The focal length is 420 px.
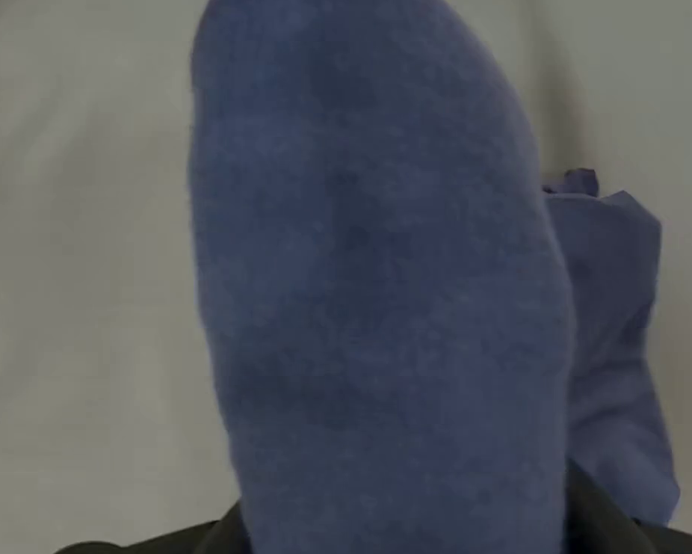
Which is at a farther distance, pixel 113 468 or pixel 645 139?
pixel 645 139

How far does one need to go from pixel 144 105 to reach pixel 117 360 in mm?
136

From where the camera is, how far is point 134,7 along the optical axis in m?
0.23

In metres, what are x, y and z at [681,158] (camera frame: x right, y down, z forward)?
(0.205, -0.071, 0.198)

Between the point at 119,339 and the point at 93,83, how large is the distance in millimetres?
155

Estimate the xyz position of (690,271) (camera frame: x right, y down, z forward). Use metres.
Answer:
(0.190, 0.001, 0.184)

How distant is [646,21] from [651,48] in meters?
0.03

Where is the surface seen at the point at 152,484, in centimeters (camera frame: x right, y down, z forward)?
(-9.3, 9.8, 17.6)

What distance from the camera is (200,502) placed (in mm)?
174

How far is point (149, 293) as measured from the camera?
0.631 ft

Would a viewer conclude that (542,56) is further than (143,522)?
Yes

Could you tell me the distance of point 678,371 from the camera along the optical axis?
174 mm

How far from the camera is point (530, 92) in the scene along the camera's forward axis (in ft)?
0.68

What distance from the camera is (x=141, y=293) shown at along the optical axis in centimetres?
19.2

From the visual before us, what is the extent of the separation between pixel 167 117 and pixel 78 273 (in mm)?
94

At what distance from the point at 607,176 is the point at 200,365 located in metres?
0.23

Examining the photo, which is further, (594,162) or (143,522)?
(594,162)

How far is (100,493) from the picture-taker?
17.5 cm

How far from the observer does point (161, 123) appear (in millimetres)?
209

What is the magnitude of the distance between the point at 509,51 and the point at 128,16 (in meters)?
0.25

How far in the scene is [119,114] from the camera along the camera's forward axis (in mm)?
212
